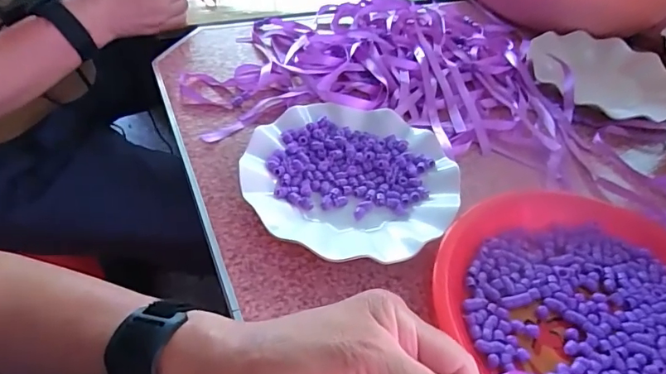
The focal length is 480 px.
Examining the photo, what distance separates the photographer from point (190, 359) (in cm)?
22.1

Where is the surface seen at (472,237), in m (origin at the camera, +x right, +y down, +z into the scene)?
(0.111, 0.040, 0.381)

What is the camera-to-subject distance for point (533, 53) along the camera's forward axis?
60.5 cm

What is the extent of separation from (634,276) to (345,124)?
0.273m

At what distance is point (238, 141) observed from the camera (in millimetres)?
452

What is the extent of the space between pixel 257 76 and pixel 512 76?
0.993 feet

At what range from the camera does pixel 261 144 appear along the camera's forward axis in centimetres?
42.3

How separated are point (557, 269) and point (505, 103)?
22.8 centimetres

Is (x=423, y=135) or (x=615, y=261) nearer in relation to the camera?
(x=615, y=261)

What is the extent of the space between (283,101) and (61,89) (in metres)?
0.344

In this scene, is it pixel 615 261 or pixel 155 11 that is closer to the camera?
pixel 615 261

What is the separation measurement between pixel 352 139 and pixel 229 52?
0.688 feet

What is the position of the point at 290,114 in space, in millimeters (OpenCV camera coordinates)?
(-41, -69, 457)

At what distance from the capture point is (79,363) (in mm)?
252

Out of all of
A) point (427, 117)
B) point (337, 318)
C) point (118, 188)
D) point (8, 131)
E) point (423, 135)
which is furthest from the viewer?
point (118, 188)

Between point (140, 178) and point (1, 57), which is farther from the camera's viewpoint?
point (140, 178)

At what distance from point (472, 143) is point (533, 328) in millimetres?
207

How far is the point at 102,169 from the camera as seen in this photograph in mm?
640

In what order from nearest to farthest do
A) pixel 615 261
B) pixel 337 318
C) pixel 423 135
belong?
pixel 337 318, pixel 615 261, pixel 423 135

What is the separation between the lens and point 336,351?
0.202m

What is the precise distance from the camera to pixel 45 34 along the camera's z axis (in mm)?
478

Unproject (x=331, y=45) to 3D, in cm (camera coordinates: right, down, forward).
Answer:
(-0.1, -16.8, 56.8)

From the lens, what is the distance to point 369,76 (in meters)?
0.529
